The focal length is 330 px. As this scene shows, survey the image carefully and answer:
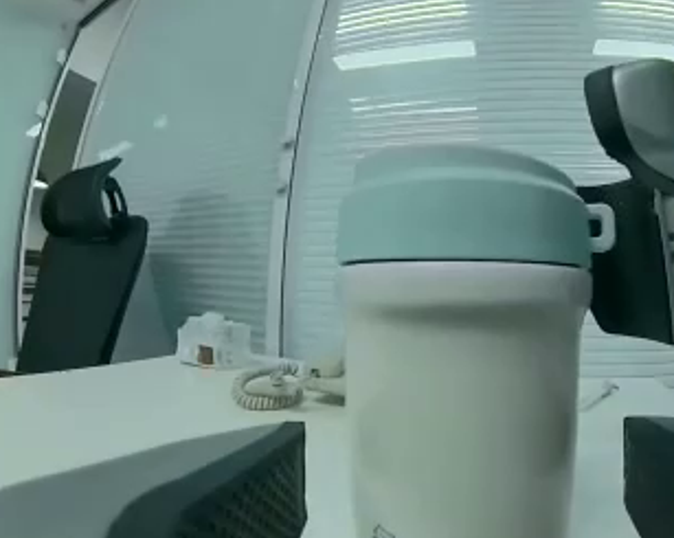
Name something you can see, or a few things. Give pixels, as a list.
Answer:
- white bottle [464, 457]

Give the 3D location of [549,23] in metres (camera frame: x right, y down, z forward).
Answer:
(0.377, -0.507, 0.473)

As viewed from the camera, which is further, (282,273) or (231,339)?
(282,273)

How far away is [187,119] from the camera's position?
907mm

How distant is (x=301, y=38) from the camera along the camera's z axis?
2.415 feet

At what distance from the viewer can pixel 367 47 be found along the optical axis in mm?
659

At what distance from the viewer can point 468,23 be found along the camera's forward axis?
555 millimetres

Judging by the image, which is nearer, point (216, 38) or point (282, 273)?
point (282, 273)

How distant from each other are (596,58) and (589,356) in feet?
1.864

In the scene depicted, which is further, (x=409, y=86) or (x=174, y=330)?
(x=174, y=330)

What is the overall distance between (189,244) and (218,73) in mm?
458

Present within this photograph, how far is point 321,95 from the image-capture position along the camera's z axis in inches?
27.44

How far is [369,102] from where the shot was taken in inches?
25.23

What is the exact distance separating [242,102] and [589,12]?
80.9 cm

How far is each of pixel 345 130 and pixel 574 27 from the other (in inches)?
20.18

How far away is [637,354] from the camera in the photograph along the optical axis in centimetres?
37.5

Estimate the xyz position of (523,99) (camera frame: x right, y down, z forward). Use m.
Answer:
(0.315, -0.317, 0.494)

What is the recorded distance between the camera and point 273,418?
34.0cm
